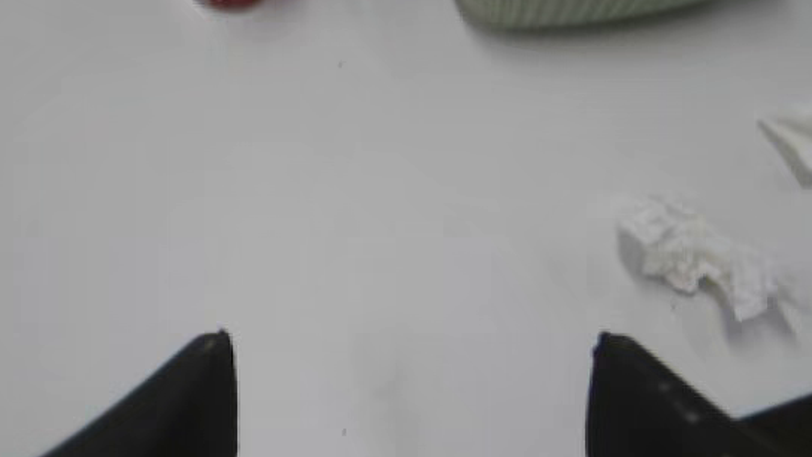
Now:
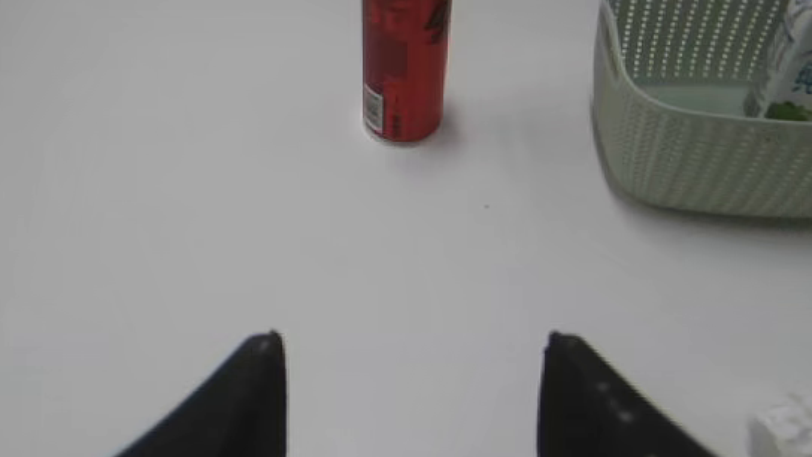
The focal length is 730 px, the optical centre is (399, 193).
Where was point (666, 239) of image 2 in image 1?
[527, 62]
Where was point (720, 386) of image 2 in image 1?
[593, 199]
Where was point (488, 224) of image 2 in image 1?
[347, 81]
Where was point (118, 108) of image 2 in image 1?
out of view
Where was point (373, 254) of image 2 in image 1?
[231, 139]
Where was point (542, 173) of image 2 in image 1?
[394, 14]
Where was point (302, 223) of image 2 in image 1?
[144, 119]
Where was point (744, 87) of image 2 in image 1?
out of view
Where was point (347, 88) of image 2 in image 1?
out of view
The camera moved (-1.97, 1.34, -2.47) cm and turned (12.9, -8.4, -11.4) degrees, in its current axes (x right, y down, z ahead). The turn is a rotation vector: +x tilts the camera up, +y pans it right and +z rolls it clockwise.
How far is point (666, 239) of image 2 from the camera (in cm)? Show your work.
Match in image 1: (527, 62)
Lens distortion: small
Corrected for the turn = (527, 62) rotated by (-12.9, 8.4, 11.4) degrees = (647, 265)
Disparity in y = 265 - 239 = 26 px
Pixels from centre = 265 - 193 = 72 px
Depth = (focal length * move down - pixels from centre * move ahead) / disparity = (730 * 1.34 - 72 * (-2.47)) / 26 = (978.2 - (-177.84)) / 26 = 1156.04 / 26 = 44.5 cm
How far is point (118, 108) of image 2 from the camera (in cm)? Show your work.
Match in image 1: out of view, so can't triangulate
Depth ~ 54.0 cm
